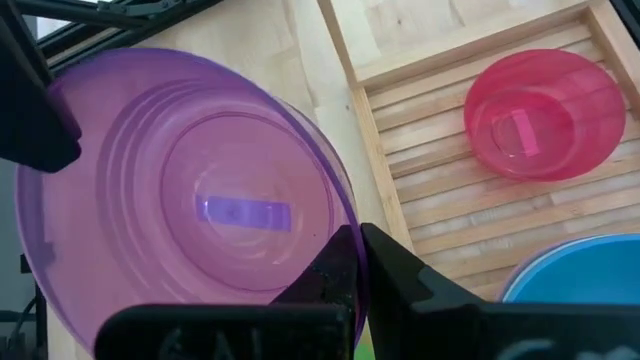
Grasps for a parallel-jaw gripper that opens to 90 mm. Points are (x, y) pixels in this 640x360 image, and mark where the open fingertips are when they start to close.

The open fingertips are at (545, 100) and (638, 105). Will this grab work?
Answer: Yes

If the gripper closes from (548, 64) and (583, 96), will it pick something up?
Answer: No

